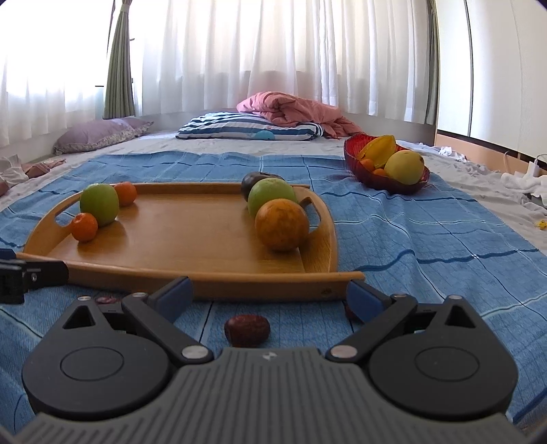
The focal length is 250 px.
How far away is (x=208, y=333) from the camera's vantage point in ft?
0.540

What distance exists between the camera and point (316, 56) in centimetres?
146.2

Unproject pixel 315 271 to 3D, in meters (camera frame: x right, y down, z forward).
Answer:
(0.039, 0.047, 0.217)

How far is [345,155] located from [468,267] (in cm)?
39.0

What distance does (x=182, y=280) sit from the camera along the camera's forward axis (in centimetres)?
11.5

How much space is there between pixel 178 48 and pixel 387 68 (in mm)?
1478

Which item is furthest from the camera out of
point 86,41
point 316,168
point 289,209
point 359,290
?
point 86,41

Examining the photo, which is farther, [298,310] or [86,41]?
[86,41]

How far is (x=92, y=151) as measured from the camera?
1.068 m

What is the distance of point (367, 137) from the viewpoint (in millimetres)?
613

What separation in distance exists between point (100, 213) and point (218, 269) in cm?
18.2

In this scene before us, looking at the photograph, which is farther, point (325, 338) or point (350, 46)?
point (350, 46)

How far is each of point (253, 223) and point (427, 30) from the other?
2.102m

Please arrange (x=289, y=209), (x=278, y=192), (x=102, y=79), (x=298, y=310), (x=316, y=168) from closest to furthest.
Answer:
1. (x=298, y=310)
2. (x=289, y=209)
3. (x=278, y=192)
4. (x=316, y=168)
5. (x=102, y=79)

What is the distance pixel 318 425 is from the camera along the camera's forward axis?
0.034 m

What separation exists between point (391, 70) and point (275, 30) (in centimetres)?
85.4

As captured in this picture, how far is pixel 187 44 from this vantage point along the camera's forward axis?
4.603 ft

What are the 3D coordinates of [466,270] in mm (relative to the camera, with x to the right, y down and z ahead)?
(228, 62, 229)

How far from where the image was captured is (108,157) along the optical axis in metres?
0.653

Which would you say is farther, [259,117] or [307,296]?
[259,117]

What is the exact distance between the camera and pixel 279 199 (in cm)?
25.6

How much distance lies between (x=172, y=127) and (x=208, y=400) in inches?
74.77

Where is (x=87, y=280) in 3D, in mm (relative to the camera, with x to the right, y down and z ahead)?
(-165, 57, 183)
